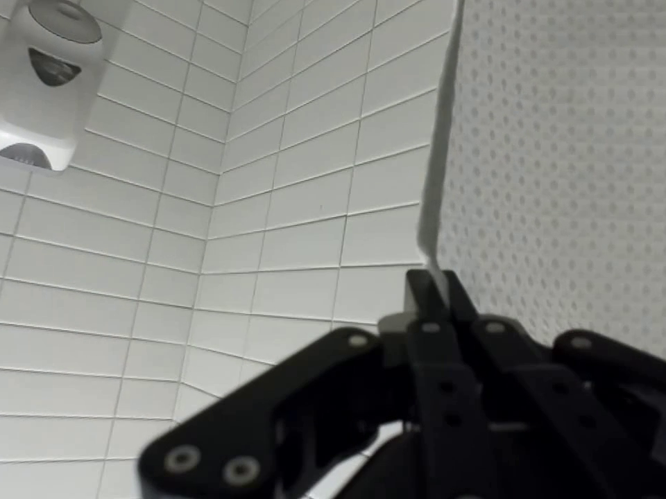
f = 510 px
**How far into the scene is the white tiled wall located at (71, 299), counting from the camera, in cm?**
around 91.3 cm

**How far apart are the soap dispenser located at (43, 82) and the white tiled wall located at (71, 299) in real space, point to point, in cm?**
around 36.6 cm

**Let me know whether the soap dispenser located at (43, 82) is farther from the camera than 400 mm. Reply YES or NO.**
YES

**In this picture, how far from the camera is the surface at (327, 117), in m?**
around 0.819 m

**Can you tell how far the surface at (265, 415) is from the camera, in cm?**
around 9.3 cm

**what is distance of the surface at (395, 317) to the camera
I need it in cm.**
around 14.6 cm

